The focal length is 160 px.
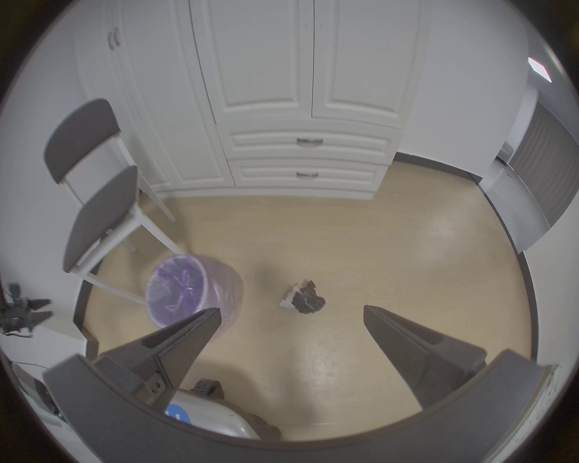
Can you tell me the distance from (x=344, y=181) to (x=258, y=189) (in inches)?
18.69

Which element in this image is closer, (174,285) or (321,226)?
(174,285)

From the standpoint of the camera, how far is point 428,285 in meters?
0.570

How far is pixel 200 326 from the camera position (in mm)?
66

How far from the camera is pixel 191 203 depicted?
35.90 inches

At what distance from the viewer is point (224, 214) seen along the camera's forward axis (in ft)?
2.764

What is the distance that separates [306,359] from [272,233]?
0.557 m

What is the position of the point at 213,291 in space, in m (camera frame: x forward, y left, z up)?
(0.394, 0.211, -0.166)

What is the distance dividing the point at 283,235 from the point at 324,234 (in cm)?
19.9

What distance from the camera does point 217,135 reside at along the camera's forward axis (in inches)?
23.18

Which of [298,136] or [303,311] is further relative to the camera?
[298,136]

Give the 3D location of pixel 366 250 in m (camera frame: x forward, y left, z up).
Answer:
(0.690, -0.362, -0.086)

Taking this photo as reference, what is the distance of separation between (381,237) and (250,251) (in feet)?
2.128

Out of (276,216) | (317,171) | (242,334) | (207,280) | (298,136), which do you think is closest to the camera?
(207,280)

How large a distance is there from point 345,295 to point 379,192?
2.315ft

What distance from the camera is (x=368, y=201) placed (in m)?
0.863

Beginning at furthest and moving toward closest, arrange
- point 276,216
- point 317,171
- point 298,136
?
point 276,216, point 317,171, point 298,136

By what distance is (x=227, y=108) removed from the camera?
1.608 feet

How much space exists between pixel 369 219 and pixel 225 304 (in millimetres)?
779

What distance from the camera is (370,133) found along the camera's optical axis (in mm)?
535

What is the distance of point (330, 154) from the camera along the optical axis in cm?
63.9

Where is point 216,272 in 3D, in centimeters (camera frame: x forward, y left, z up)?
(49.0, 24.7, -13.7)

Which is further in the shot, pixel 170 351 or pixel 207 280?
pixel 207 280
